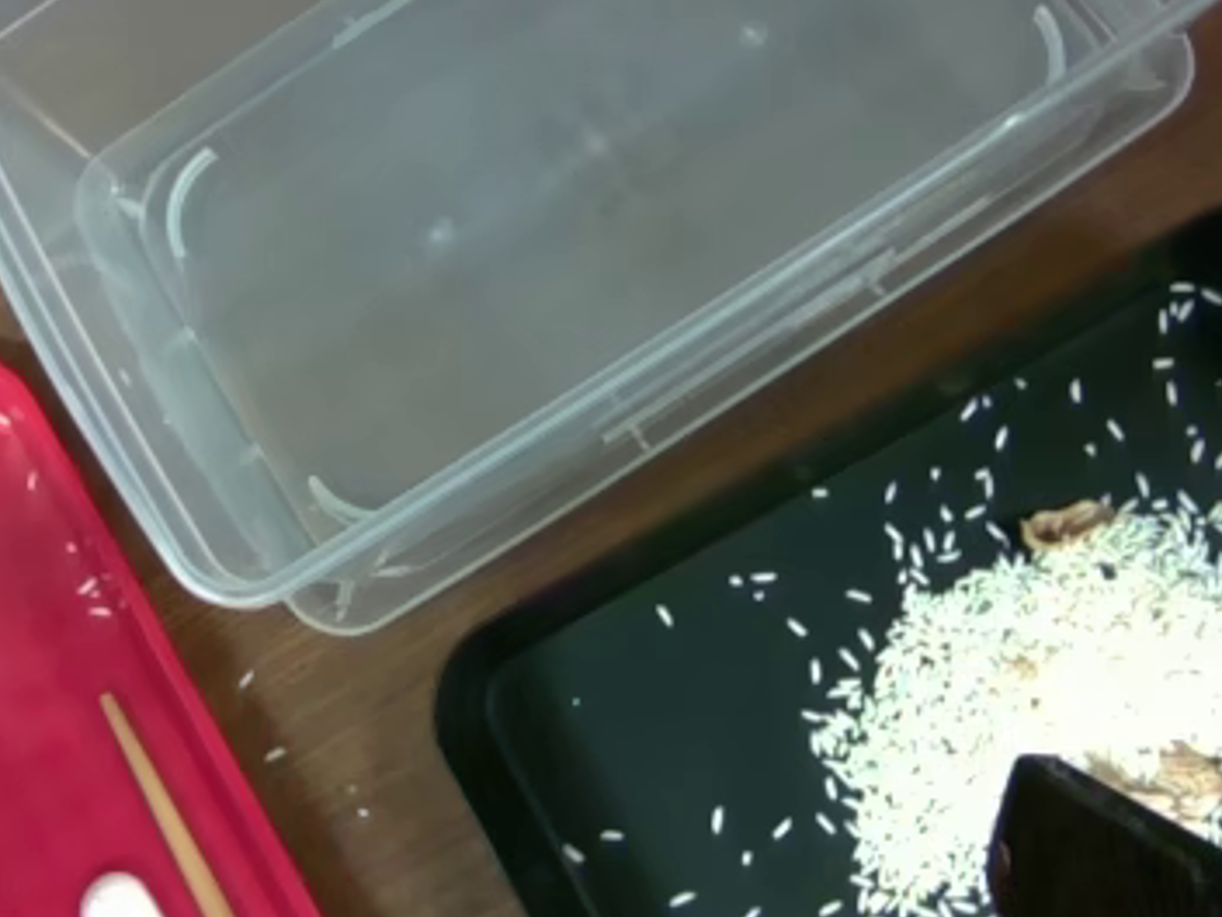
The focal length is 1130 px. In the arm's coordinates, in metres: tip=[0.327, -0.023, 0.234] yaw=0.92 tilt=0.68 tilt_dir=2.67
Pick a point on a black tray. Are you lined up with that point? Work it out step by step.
Black tray: pixel (744, 779)
Spot straight below the gripper: (572, 712)
Error right in the picture ≈ 0.048 m
Error up in the picture ≈ -0.017 m
Picture right, in the arm's axes = (cos(yaw), sin(yaw)) = (cos(0.92), sin(0.92)) = (0.606, 0.796)
Picture up, in the arm's axes = (-sin(yaw), cos(yaw)) = (-0.796, 0.606)
Move = error right * picture right + error up * picture up = 0.048 * (0.606, 0.796) + (-0.017) * (-0.796, 0.606) = (0.043, 0.028) m
Target = tip + move = (0.327, -0.023) + (0.043, 0.028) = (0.370, 0.005) m
Length of the move = sqrt(0.043^2 + 0.028^2) = 0.051 m
Lined up (within 0.02 m)? 0.051 >= 0.02, so no
